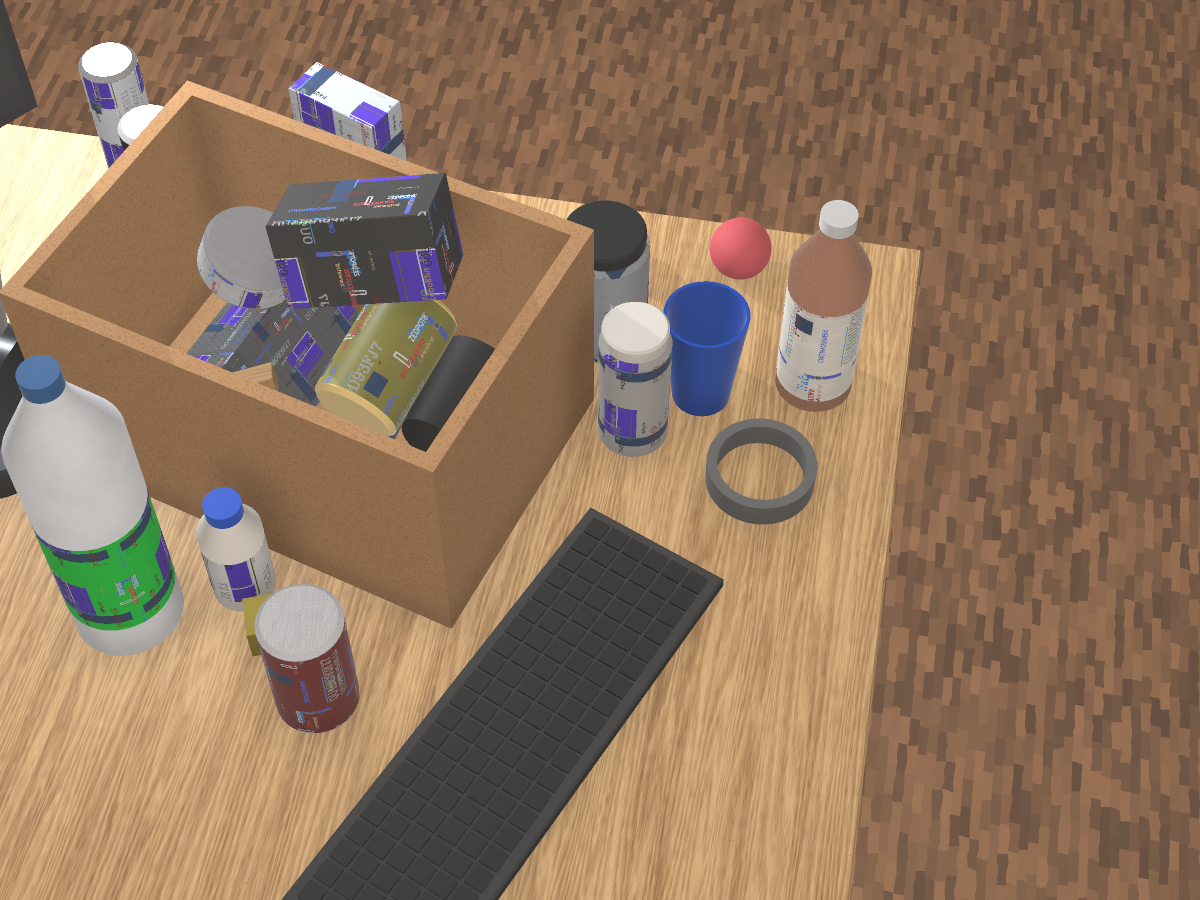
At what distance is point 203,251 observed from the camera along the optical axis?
1526 millimetres

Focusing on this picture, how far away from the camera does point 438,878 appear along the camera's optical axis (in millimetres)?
1371

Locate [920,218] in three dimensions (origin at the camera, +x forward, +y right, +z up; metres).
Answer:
(3.052, 0.522, 0.377)

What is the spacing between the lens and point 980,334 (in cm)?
291.0

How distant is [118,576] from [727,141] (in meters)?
1.936

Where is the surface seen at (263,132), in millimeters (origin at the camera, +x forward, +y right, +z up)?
(1552, -279, 263)

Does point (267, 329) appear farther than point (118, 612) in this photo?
Yes

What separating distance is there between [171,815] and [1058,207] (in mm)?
2082

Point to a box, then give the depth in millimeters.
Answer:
[366,241], 1441 millimeters

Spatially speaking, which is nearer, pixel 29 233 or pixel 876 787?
pixel 29 233

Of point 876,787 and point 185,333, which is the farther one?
point 876,787

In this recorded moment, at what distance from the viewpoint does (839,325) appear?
1.549 m

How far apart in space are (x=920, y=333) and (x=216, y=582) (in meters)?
1.653

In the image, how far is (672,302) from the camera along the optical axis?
5.188 feet

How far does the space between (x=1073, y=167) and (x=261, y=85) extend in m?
1.386

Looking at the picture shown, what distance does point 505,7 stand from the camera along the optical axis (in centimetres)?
334.7

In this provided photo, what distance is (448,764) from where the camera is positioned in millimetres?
1425

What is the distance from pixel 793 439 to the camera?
159.8cm
